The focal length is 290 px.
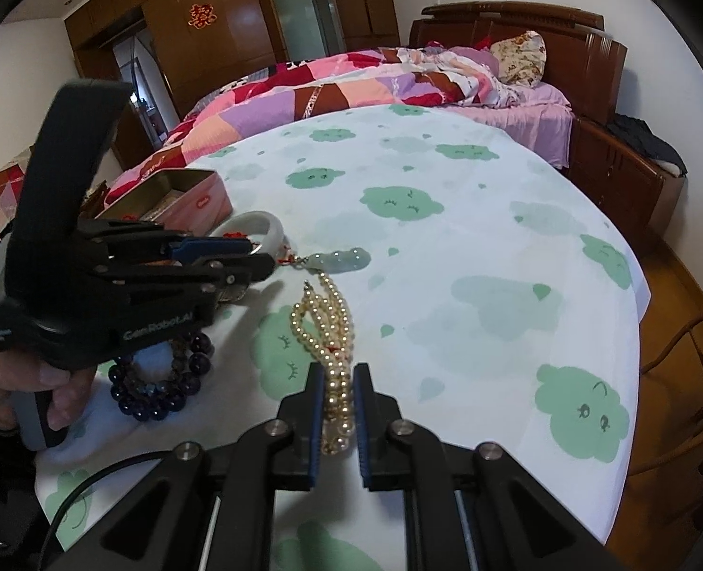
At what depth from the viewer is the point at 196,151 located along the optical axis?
764 millimetres

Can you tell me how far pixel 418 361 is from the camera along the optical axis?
5.38 inches

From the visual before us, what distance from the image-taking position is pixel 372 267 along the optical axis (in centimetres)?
18.8

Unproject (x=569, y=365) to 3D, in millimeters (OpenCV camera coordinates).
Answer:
(109, 37, 109)

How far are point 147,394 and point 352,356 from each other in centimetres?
13.0

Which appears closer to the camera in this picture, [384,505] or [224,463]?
[224,463]

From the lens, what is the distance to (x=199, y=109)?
1349 millimetres

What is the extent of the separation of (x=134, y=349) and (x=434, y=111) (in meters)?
0.46

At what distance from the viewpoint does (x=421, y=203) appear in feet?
0.74

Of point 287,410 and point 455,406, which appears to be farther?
point 455,406

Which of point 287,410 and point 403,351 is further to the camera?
point 403,351

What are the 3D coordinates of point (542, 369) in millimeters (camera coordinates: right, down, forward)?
(93, 39, 113)

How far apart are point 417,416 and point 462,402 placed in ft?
0.07

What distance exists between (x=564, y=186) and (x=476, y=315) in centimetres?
18.9

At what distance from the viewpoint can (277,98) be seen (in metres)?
0.81

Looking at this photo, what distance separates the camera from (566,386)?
102mm

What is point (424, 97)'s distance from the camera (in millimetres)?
876

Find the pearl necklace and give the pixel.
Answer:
(325,326)
